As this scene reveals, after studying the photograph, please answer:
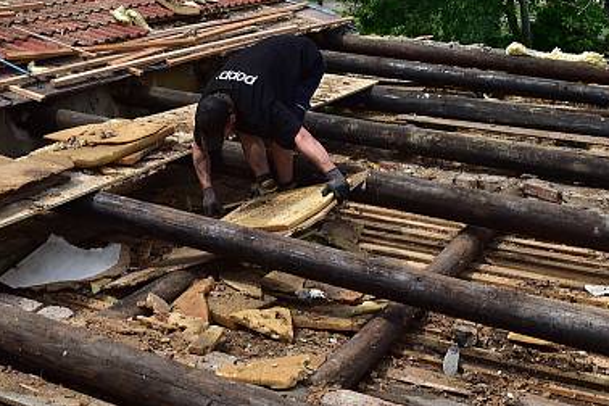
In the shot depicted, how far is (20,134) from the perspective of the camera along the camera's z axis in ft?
22.0

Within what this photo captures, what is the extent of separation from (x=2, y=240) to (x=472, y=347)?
2664 mm

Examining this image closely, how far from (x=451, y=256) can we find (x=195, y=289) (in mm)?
1445

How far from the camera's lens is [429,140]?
22.5 ft

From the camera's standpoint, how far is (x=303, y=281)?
16.6 ft

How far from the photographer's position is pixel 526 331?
4.11 metres

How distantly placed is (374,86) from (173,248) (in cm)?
359

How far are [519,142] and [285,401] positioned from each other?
15.2ft

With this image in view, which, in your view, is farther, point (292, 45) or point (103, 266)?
point (292, 45)

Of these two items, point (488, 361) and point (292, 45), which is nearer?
point (488, 361)

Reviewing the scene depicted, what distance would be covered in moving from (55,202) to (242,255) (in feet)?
3.72

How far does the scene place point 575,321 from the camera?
4027mm

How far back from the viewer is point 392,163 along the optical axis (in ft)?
23.3

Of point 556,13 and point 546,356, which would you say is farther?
point 556,13

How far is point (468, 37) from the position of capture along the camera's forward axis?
17906 millimetres

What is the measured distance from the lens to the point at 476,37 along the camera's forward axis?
17976 mm

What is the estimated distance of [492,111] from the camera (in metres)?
7.82

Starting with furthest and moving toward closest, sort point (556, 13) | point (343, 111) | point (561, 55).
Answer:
point (556, 13) > point (561, 55) > point (343, 111)

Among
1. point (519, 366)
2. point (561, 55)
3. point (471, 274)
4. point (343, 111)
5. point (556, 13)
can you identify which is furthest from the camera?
point (556, 13)

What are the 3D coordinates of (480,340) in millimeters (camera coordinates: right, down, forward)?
(845, 674, 4554)

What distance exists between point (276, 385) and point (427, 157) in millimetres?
3823

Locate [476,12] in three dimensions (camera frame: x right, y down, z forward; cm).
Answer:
(315, -355, 1792)

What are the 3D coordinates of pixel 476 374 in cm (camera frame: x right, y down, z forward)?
(77, 78, 424)
